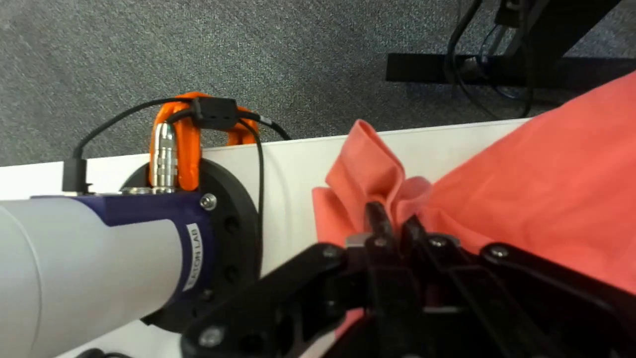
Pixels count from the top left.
Is it more than 50 cm from the camera to pixel [333, 107]?
Answer:
Yes
please estimate depth for pixel [36, 227]
I need it in cm. Digits only.
Answer:
18.5
Need depth of pixel [226, 321] from the camera. I need it in cm. Digits only.
Answer:
9.0
Distance from camera to pixel [443, 236]: does it exceed 8 cm?
Answer:
Yes
Estimate how far from the lens pixel [118, 58] is. I need it in cm. Digits only.
Answer:
132.3
Give the depth of pixel [231, 13] relative to the camera. I need it in cm. Digits only.
Answer:
120.1
What is the depth value of pixel [147, 250]? I need it in cm. Digits only.
Answer:
24.4
